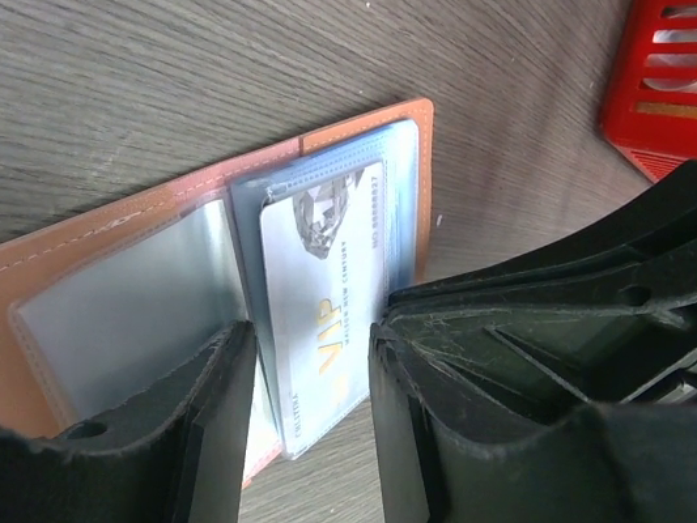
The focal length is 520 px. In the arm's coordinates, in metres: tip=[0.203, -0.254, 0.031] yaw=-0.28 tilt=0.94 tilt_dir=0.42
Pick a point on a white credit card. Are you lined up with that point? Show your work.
White credit card: at (323, 233)
Where the gripper would land if lowered vertically: (289, 329)
Gap right in the picture ≈ 0.012 m
Gap up in the picture ≈ 0.027 m
Picture right, in the arm's axes = (cos(yaw), sin(yaw)) = (cos(-0.28), sin(-0.28)) = (0.961, -0.276)
Picture up, in the arm's axes = (-sin(yaw), cos(yaw)) = (0.276, 0.961)
Move = gap right * picture right + gap up * picture up = 0.012 * (0.961, -0.276) + 0.027 * (0.276, 0.961) = (0.019, 0.023) m
New position = tip + move = (0.203, -0.254) + (0.019, 0.023) = (0.222, -0.231) m
Distance to move = sqrt(0.019^2 + 0.023^2) = 0.030 m
Lined up (within 0.02 m)? 0.030 >= 0.02, so no
